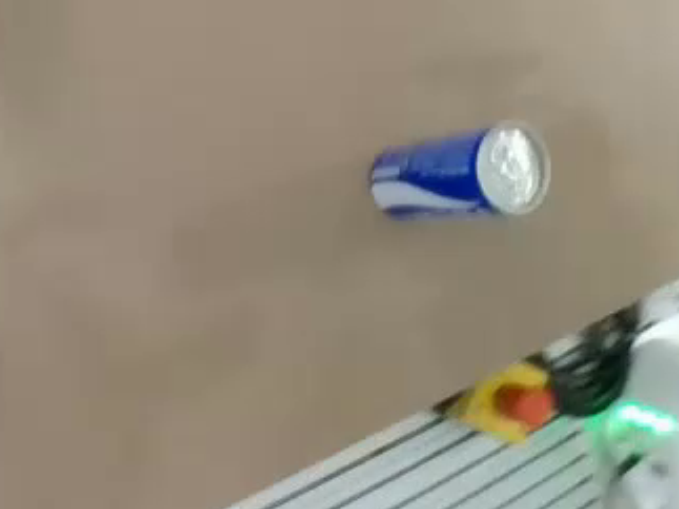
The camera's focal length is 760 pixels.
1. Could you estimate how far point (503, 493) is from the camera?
74.9 centimeters
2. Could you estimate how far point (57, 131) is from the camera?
43.9 centimeters
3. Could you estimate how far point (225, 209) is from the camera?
48.6 centimeters
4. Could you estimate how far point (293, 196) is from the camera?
50.6 centimeters
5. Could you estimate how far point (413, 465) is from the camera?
70.5 centimeters
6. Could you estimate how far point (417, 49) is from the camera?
54.5 centimeters
